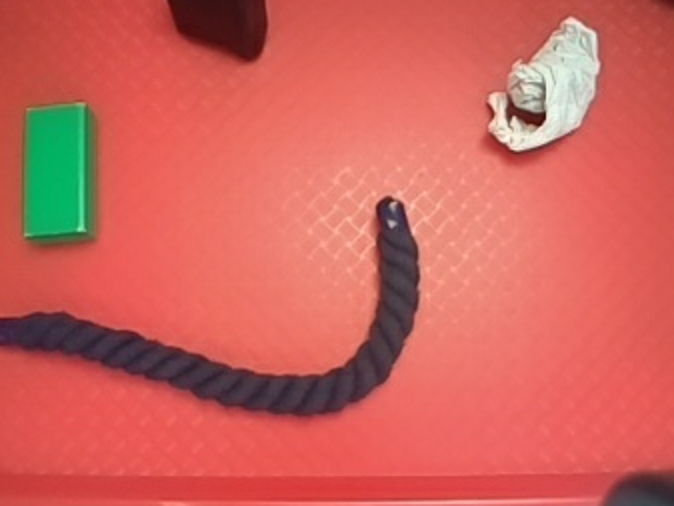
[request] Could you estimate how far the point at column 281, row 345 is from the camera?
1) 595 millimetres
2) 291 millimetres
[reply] 2) 291 millimetres
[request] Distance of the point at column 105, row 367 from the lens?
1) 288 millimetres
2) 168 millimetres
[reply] 1) 288 millimetres
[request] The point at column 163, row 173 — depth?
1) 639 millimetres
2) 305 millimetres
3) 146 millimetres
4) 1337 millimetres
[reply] 2) 305 millimetres
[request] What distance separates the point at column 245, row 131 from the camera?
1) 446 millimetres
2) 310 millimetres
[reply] 2) 310 millimetres
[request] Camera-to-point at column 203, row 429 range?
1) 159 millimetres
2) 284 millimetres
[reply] 2) 284 millimetres
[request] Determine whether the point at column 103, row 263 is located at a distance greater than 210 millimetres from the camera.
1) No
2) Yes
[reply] 2) Yes
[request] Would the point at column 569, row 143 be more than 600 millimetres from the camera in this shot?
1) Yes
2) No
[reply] 2) No
